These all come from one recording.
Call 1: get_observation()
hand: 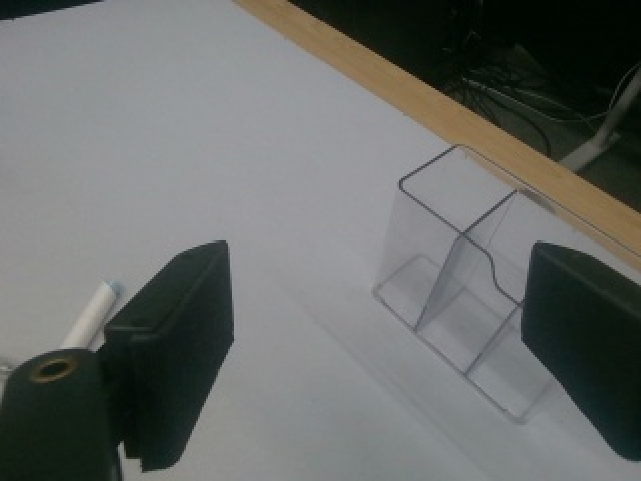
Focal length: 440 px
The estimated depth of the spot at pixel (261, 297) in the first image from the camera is 30cm.
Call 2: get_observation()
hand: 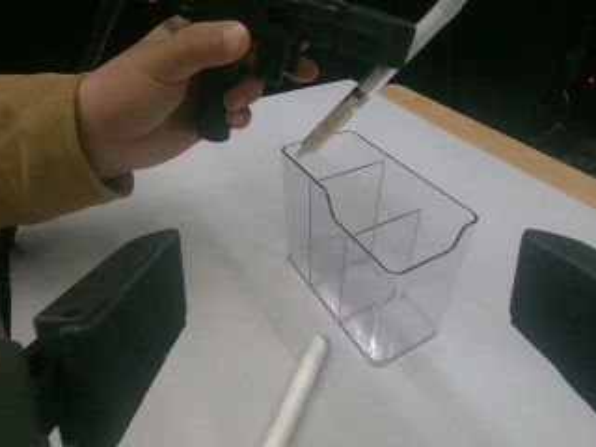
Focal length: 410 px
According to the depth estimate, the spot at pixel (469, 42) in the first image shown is 187cm from the camera.
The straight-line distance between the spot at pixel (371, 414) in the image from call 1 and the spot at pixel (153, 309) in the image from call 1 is 21cm.
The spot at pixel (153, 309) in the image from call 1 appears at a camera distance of 7cm.
